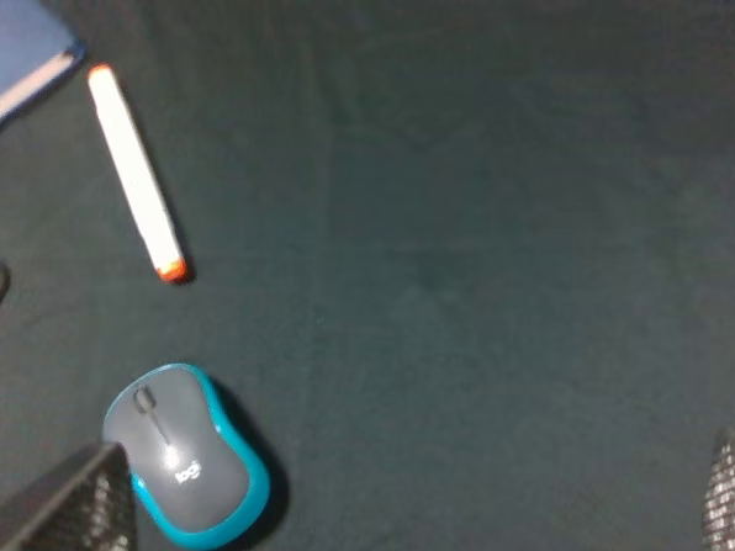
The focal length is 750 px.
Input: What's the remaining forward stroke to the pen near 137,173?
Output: 0.335 m
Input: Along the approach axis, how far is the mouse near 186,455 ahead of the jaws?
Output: 0.199 m
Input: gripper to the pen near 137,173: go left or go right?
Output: left
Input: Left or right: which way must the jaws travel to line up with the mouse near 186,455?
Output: left
